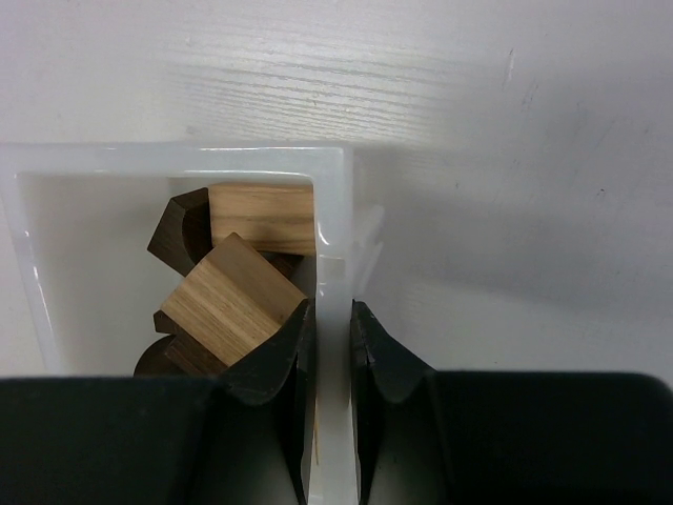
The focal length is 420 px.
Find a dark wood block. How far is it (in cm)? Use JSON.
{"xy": [181, 242], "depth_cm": 17.6}
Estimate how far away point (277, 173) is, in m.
0.124
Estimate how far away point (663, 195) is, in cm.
16.0
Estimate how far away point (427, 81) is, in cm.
16.8
